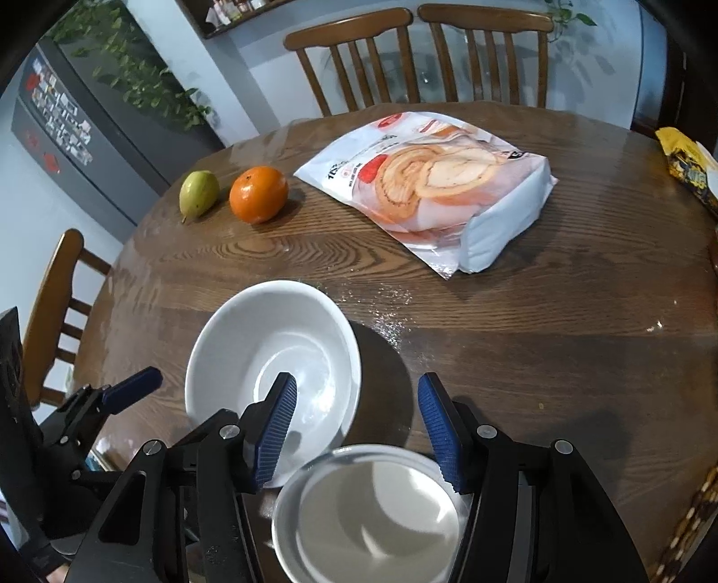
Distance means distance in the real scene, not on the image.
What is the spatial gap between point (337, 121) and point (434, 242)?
299 millimetres

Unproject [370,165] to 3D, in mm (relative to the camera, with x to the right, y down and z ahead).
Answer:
(11, -112, 197)

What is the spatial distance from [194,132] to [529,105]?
1466 millimetres

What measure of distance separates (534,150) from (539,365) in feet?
0.747

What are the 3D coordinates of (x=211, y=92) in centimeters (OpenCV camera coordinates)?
(-63.1, -93.7, 80.5)

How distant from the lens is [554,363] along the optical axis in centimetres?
13.7

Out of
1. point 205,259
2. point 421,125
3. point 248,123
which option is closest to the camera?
point 421,125

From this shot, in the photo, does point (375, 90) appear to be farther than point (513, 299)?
Yes

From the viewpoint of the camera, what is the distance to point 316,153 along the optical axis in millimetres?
303

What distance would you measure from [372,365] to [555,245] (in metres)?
0.165

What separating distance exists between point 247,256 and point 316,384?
151 millimetres

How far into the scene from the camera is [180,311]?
0.254 metres

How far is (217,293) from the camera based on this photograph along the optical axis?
0.802ft

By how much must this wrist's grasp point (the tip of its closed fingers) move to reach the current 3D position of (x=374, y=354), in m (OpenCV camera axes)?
(0.011, -0.007, 0.046)

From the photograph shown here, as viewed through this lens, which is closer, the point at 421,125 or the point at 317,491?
the point at 317,491

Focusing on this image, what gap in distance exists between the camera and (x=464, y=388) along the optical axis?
0.150 metres

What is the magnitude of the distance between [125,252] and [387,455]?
0.583 meters

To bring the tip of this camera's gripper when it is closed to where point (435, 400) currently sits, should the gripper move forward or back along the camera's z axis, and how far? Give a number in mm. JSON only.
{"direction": "back", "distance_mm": 31}

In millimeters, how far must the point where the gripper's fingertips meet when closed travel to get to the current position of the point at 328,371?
46

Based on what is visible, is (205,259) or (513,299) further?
(205,259)

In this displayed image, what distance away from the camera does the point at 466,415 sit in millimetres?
87

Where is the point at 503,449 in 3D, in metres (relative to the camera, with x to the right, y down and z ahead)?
(0.044, 0.042, 0.066)

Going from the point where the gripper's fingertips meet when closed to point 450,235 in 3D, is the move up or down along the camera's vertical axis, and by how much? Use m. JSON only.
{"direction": "up", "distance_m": 0.075}

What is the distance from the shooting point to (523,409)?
133 millimetres

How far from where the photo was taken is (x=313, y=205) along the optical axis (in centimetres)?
25.7

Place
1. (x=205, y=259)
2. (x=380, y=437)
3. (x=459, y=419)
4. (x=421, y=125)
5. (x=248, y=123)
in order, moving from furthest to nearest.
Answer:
(x=248, y=123) > (x=205, y=259) > (x=421, y=125) > (x=380, y=437) > (x=459, y=419)

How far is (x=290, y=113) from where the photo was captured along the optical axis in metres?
1.079
